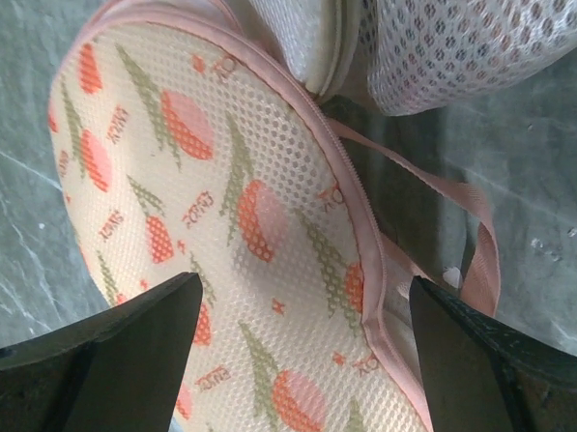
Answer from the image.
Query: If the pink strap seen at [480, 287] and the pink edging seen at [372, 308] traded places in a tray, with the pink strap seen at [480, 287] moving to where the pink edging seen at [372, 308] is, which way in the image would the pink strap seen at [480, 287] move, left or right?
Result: left
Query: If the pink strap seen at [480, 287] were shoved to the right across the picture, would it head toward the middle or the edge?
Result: the edge
